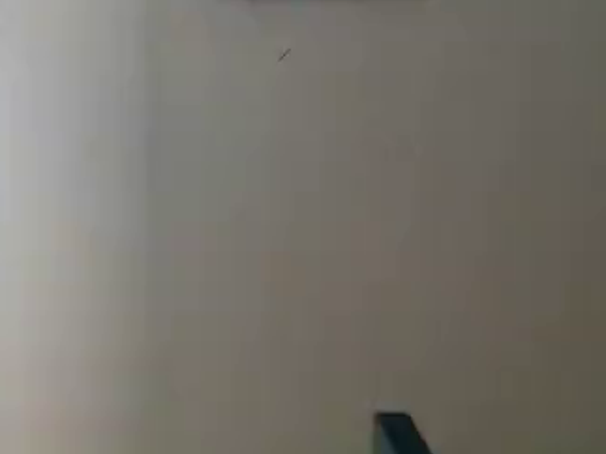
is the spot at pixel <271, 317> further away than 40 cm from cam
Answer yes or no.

yes

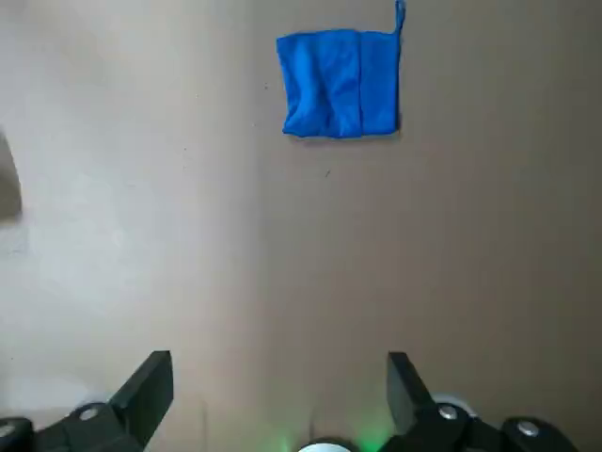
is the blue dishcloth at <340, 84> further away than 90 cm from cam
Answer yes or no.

no

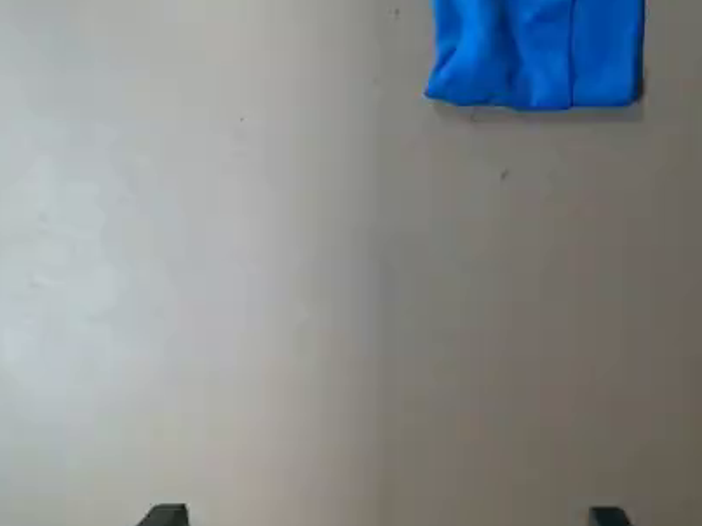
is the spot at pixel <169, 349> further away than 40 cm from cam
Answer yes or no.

yes

